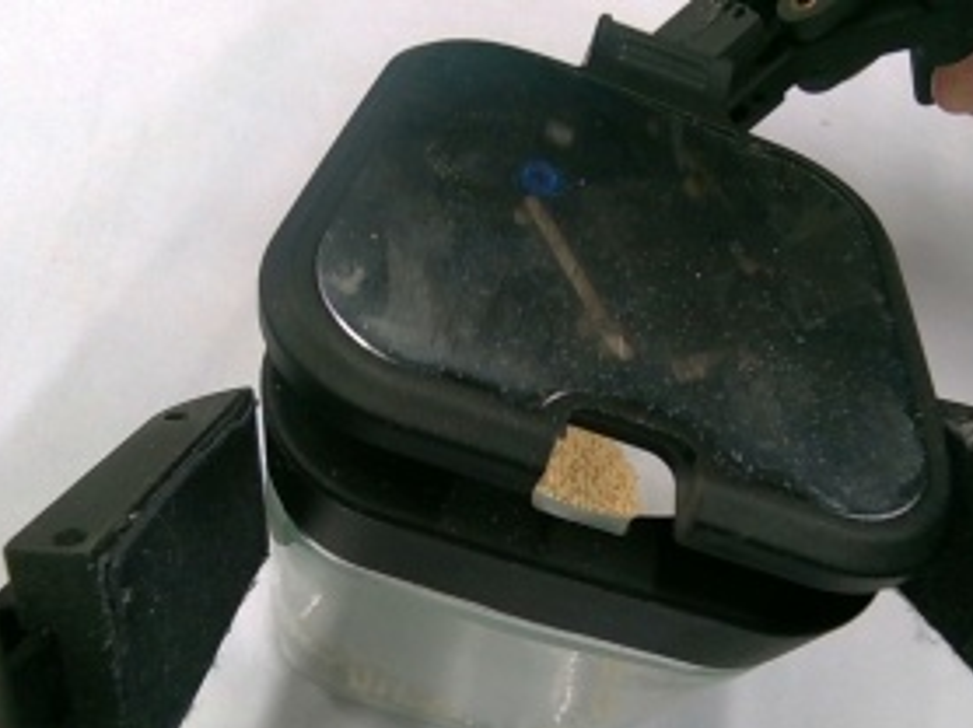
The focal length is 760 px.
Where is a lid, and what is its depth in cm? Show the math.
Pixel: (558, 257)
Edges: (303, 200), (931, 409)
Apparent size = sqrt((931 - 303)^2 + (409 - 200)^2) = 662 px
Physical size: about 6.9 cm
Distance from the camera = focal length * physical size / apparent size = 760 * 6.9 / 662 = 7.9 cm
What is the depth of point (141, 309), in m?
0.175
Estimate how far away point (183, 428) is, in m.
0.086
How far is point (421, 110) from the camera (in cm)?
8.7
